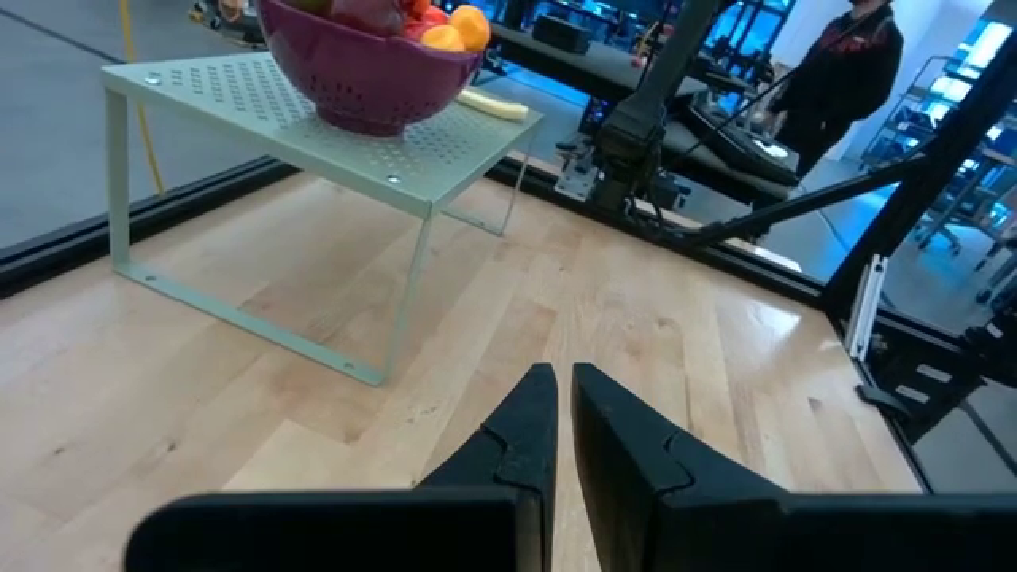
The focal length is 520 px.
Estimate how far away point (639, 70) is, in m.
1.249
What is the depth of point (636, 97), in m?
0.709
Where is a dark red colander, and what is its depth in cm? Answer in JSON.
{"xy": [374, 86], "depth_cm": 30.8}
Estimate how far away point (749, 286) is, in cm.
74.3
